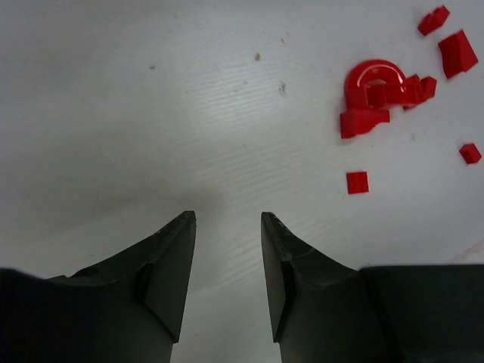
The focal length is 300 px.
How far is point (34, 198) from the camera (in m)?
0.156
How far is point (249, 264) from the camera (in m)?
0.191
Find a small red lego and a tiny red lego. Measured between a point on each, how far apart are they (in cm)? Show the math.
Small red lego: pixel (357, 179), depth ≈ 21.9 cm
Tiny red lego: pixel (459, 58), depth ≈ 24.4 cm
Difference in the image plane ≈ 13.9 cm
Depth difference = 24.4 - 21.9 = 2.5 cm
Straight-line distance = sqrt(difference in the image plane^2 + depth difference^2) = sqrt(13.9^2 + 2.5^2) = 14.1 cm
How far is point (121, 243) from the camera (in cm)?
16.8
